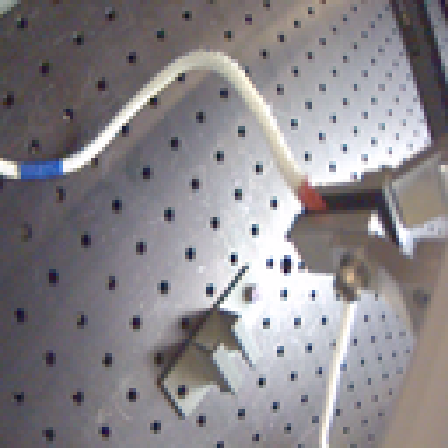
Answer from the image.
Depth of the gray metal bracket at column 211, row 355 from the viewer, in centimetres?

22.1 centimeters.

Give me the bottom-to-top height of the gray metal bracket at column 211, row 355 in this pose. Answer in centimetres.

3.0 centimeters.

